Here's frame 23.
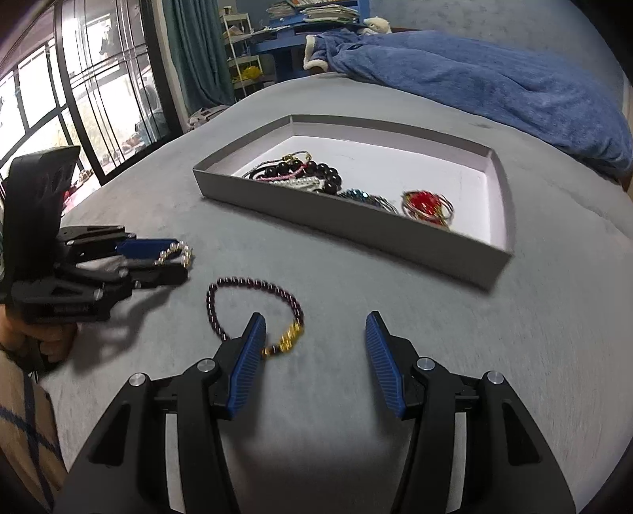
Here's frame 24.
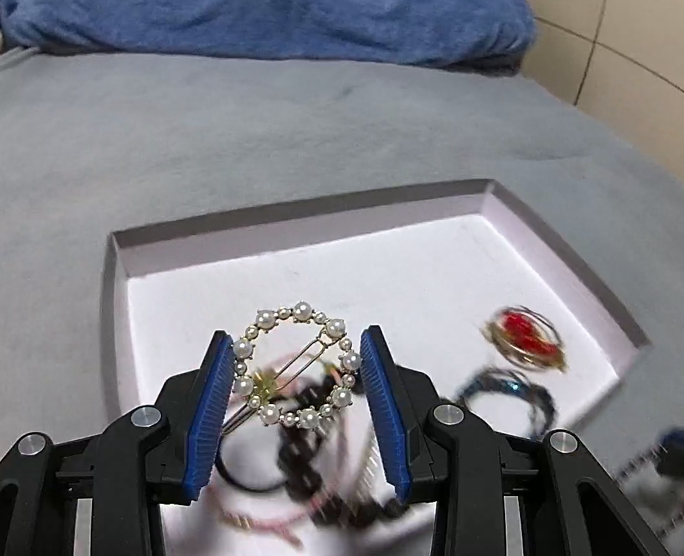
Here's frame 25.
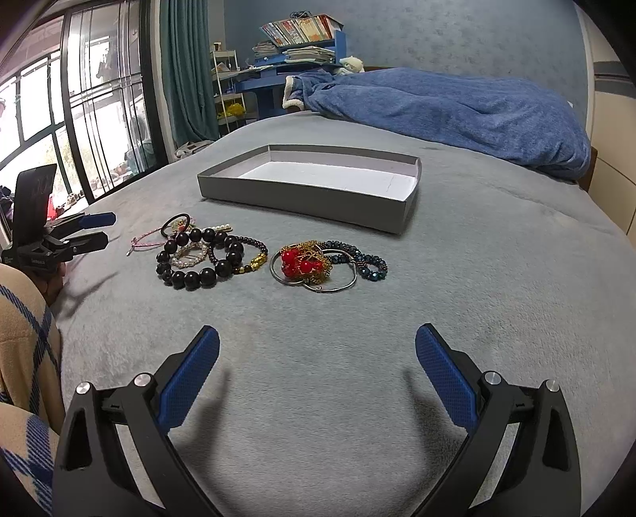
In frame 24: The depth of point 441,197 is 29.6 centimeters.
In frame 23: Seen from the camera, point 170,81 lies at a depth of 132.6 centimeters.
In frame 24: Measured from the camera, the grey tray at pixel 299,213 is 24.6 centimeters away.
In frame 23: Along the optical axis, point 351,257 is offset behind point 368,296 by 2.3 centimeters.
